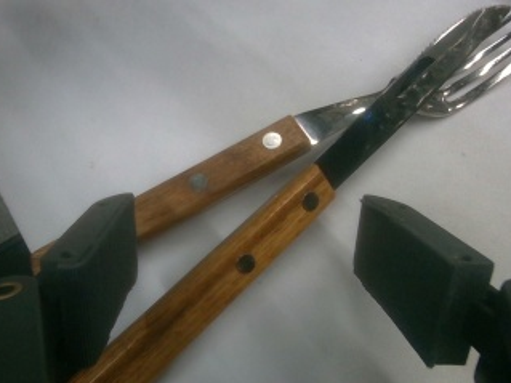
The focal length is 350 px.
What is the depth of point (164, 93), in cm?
14.7
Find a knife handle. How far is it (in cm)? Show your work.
Pixel: (138, 356)
Opposite edges: (192, 271), (225, 307)
Size in the image = sqrt((225 - 192)**2 + (307 - 271)**2) = 49 px
Physical size ~ 1.4 cm
Distance from the camera = focal length * physical size / size in the image = 350 * 1.4 / 49 = 10.0 cm
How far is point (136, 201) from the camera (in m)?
0.112
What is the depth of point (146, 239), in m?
0.111
